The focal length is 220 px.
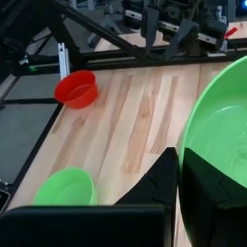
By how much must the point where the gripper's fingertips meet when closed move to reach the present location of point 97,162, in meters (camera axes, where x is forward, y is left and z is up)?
(0.396, 0.082, -0.067)

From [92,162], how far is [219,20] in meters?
0.374

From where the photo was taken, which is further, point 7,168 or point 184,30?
point 7,168

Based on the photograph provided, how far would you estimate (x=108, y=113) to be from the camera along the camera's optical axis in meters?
0.586

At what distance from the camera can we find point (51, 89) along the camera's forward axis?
2315mm

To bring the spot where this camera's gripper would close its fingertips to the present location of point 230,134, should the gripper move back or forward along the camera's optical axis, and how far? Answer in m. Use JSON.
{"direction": "forward", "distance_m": 0.029}

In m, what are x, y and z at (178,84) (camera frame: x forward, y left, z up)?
(0.562, -0.142, 0.102)

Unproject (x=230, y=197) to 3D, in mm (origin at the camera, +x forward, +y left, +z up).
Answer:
(58, -29, -21)

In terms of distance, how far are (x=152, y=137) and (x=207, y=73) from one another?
0.230 metres

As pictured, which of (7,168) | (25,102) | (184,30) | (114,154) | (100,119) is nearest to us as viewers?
(184,30)

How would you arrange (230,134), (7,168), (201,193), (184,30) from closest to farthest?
(201,193), (230,134), (184,30), (7,168)

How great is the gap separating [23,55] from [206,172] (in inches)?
33.72

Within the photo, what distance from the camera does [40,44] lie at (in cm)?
304.4

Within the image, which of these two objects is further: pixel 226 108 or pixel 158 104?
pixel 158 104

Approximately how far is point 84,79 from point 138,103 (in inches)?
7.41

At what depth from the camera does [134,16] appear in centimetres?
39.9

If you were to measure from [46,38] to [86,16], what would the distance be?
2.782 meters

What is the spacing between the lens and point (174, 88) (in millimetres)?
557

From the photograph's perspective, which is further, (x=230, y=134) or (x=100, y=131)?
(x=100, y=131)

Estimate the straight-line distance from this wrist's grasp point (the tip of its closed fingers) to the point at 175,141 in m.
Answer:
0.367

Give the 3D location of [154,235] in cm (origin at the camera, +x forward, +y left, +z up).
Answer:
(3.4, -0.5, -1.7)

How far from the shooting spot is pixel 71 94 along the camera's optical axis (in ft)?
2.197

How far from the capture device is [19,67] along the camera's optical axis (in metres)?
0.835

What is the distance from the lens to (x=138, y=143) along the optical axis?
0.495 m

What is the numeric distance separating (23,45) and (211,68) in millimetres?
613

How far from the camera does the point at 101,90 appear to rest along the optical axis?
653mm

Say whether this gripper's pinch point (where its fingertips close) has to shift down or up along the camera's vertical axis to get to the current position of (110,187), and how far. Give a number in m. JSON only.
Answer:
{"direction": "down", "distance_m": 0.109}
